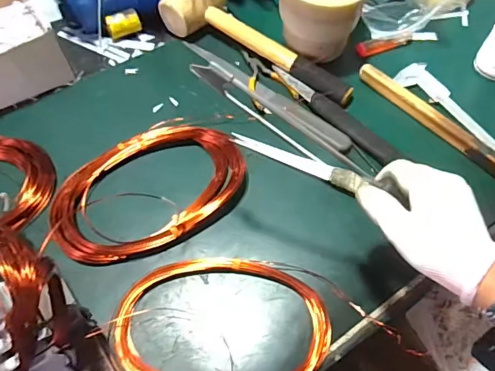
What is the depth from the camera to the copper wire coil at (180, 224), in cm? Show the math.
Edge pixels: (60, 248), (236, 144)
True size parallel to the image plane: about 22.8 cm
Size in the image = sqrt((236 - 60)^2 + (248 - 144)^2) = 204 px
Focal length: about 440 px
Distance from the camera = focal length * true size / size in the image = 440 * 22.8 / 204 = 49.2 cm
